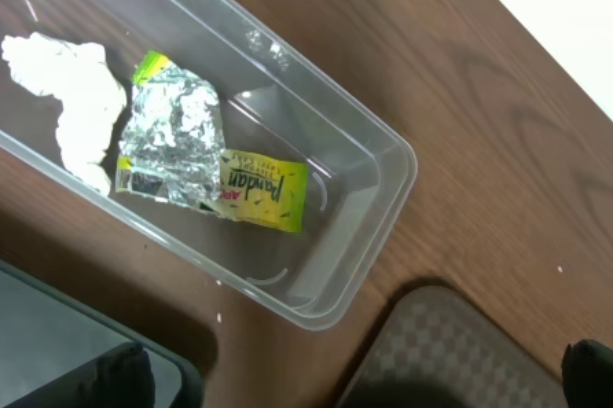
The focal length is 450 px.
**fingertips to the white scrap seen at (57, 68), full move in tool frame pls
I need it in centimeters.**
Left 18.3 centimeters; up 3.1 centimeters; forward 21.1 centimeters.

